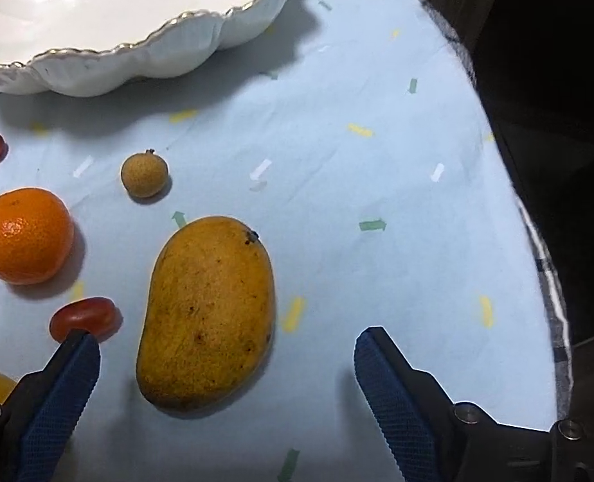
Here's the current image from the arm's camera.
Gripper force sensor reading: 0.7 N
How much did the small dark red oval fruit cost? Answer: The photo can't show what the small dark red oval fruit cost, so I can't tell.
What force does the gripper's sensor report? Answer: The gripper's force sensor reports 0.7 N.
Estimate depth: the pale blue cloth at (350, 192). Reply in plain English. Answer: The pale blue cloth at (350, 192) appears at a camera distance of 19.7 cm.
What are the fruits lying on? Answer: The fruits are lying on a pale blue cloth with small coloured marks.
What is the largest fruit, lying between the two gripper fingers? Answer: It is a yellow mango.
